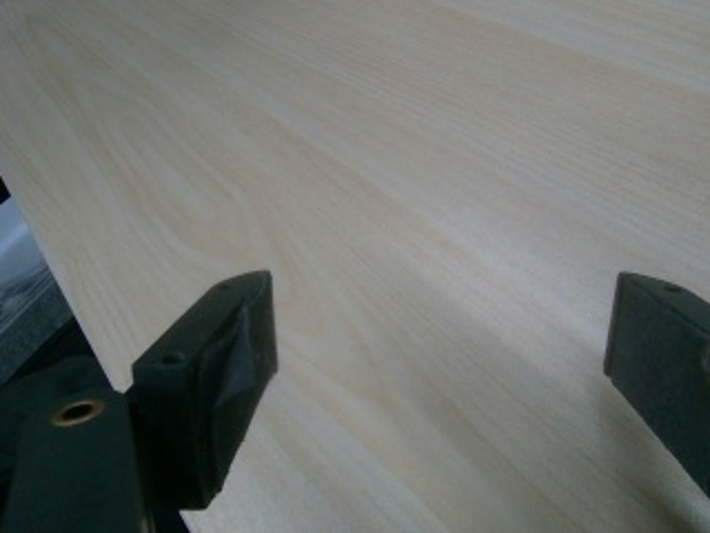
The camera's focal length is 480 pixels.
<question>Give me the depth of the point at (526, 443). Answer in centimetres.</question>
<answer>~11.5 centimetres</answer>
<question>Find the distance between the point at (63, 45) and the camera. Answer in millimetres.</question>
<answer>~306 millimetres</answer>
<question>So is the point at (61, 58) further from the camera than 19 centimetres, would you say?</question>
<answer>yes</answer>
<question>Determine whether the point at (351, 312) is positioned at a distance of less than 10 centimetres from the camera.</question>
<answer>no</answer>
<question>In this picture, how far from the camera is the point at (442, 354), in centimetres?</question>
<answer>~13.2 centimetres</answer>
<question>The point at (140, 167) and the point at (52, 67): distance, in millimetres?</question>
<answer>~134 millimetres</answer>
